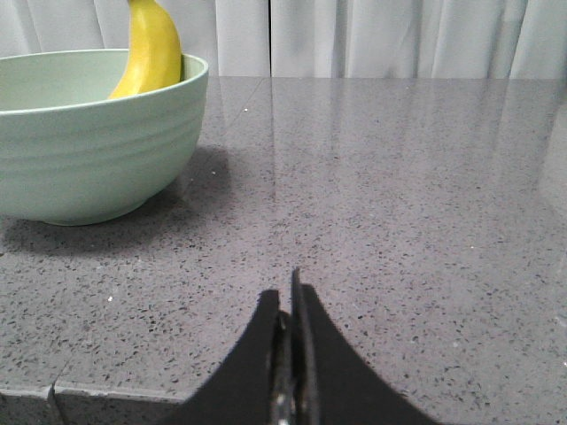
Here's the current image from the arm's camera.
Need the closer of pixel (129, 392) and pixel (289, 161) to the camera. Pixel (129, 392).
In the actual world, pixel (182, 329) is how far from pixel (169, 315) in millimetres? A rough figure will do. Around 13 mm.
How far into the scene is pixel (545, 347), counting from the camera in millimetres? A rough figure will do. Around 203 mm.
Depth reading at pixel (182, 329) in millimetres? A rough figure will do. Around 216 mm.
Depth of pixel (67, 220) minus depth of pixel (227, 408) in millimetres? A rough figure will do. Around 218 mm.
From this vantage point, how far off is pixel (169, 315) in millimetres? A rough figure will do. Around 225 mm.
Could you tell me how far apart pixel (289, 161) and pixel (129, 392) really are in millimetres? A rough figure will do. Around 262 mm.
